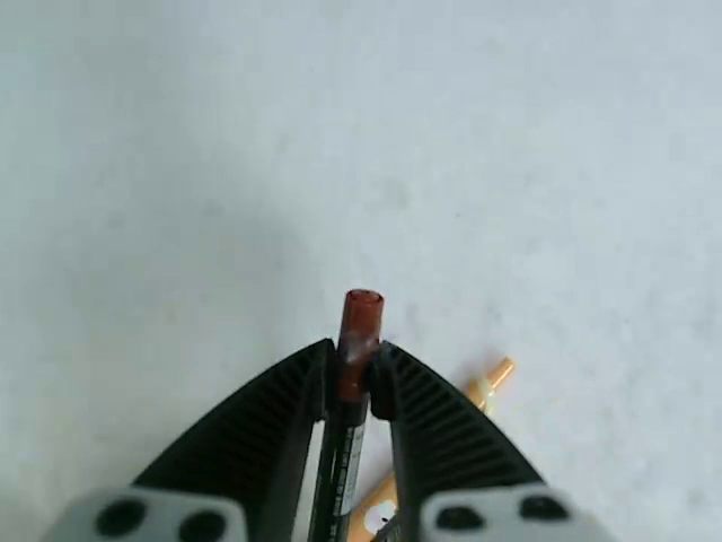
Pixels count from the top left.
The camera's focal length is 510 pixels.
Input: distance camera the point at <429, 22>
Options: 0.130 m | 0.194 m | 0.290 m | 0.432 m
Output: 0.194 m
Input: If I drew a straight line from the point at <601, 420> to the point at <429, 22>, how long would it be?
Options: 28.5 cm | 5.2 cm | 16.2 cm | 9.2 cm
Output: 16.2 cm
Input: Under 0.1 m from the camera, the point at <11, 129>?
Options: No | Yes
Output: No
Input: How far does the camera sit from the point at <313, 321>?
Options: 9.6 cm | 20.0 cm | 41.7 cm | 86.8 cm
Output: 20.0 cm
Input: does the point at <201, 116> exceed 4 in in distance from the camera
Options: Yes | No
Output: Yes
